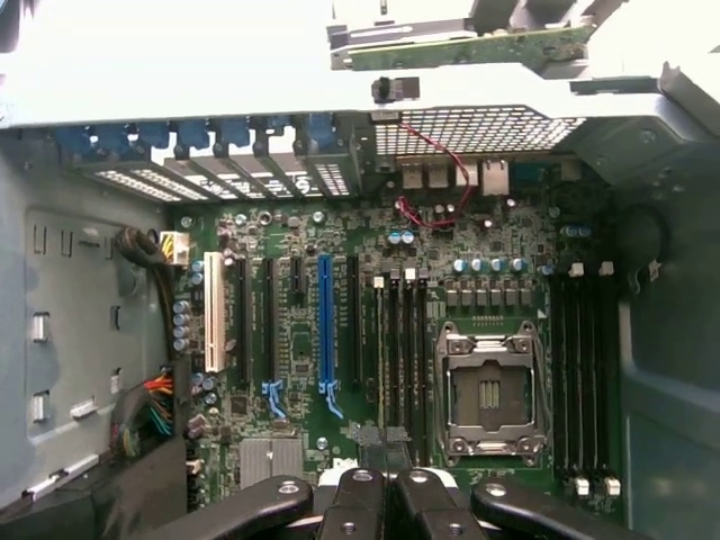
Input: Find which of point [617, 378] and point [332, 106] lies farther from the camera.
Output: point [617, 378]
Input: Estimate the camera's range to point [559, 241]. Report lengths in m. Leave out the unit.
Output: 0.32
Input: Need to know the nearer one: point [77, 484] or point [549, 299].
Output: point [77, 484]
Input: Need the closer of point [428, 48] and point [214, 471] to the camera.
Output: point [428, 48]
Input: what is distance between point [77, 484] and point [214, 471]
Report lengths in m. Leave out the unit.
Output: 0.12
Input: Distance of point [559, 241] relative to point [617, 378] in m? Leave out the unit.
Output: 0.11
